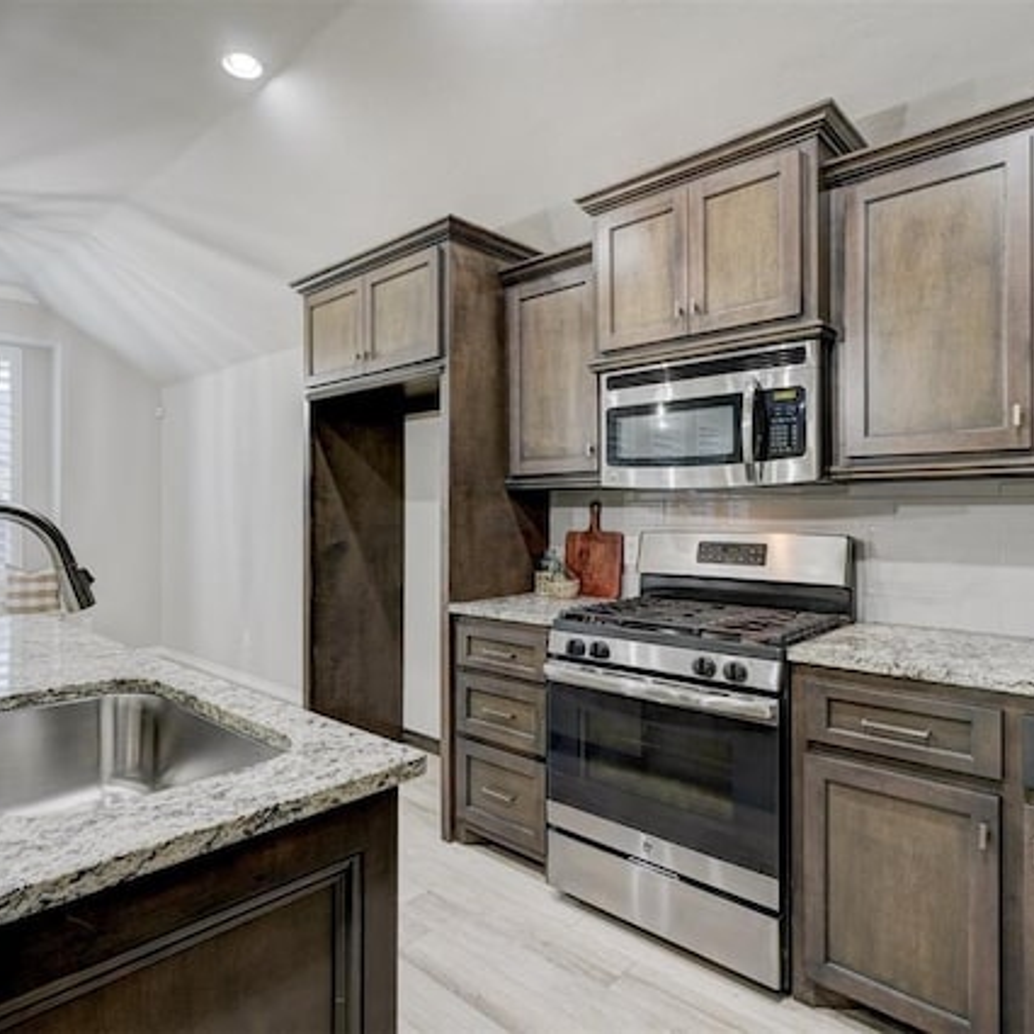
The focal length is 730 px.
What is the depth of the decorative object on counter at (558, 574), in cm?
320.0
